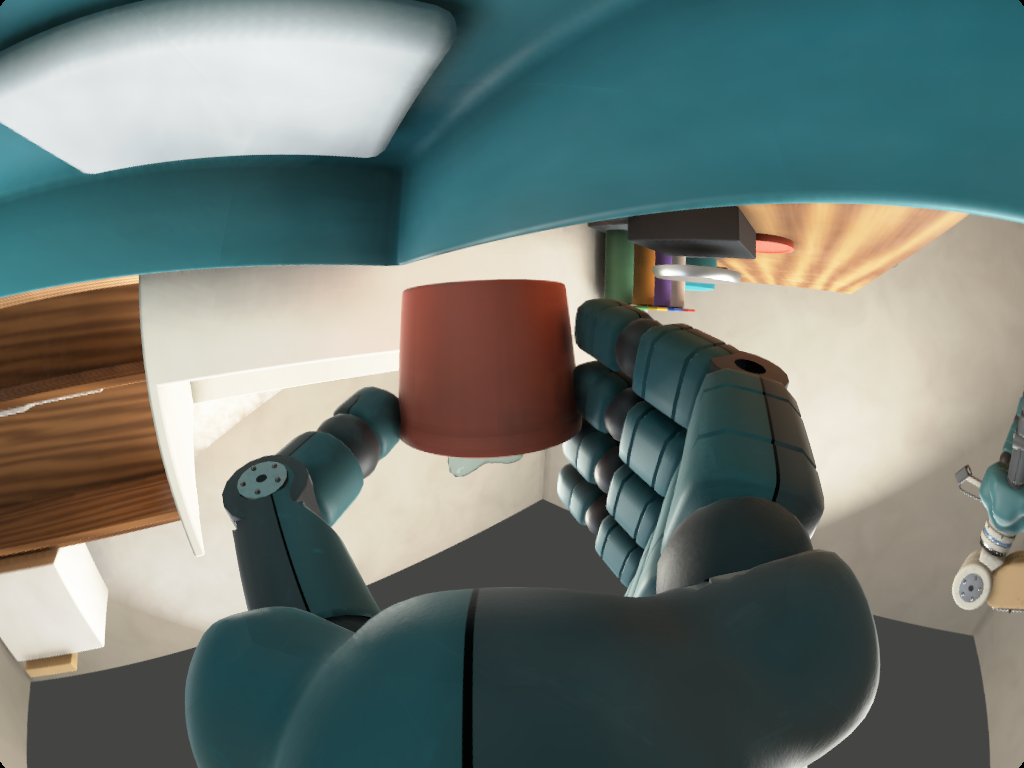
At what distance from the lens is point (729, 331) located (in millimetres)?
2090

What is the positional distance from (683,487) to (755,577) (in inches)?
1.05

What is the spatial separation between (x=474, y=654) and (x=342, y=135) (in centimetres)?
14.4

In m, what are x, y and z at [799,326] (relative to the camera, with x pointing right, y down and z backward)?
(1.665, -0.333, -1.771)

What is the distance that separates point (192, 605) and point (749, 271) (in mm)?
2725

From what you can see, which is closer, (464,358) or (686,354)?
(686,354)

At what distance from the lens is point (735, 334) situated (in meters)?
2.065

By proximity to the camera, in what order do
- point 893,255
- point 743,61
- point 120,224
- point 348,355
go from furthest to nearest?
point 893,255 → point 348,355 → point 120,224 → point 743,61

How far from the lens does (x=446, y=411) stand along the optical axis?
0.141 meters

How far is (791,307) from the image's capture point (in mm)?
1787

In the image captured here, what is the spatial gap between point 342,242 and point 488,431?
0.125m

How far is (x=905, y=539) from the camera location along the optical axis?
51.55 inches

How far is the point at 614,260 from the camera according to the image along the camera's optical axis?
409mm

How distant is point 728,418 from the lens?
66 millimetres

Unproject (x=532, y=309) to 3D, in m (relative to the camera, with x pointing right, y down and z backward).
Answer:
(0.008, -0.028, -0.141)

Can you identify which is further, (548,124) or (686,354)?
(686,354)

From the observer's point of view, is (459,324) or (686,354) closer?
(686,354)

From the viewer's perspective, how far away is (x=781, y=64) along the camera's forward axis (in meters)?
0.034

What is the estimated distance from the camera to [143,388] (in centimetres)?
86.2

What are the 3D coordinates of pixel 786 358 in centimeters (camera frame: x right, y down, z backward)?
(161.7, -15.0, -185.6)

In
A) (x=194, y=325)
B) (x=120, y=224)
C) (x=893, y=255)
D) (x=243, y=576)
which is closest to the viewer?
(x=243, y=576)

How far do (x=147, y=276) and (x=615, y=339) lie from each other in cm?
23.3

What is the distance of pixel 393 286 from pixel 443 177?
0.126m
